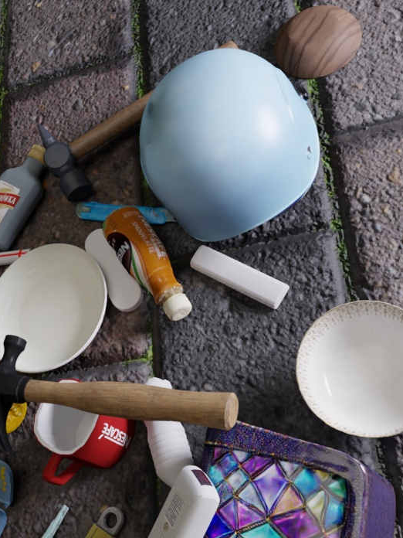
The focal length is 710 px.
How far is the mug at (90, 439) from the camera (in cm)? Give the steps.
Edge pixels: (33, 430), (134, 430)
Real span ≈ 11.7 cm
Span in the image = 134 - 33 = 101 px
Depth = focal length * real span / span in the image = 710 * 11.7 / 101 = 82.2 cm
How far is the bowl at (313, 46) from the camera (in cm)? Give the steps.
Edge pixels: (276, 41), (361, 41)
Real span ≈ 11.6 cm
Span in the image = 361 - 276 = 85 px
Depth = focal length * real span / span in the image = 710 * 11.6 / 85 = 96.9 cm
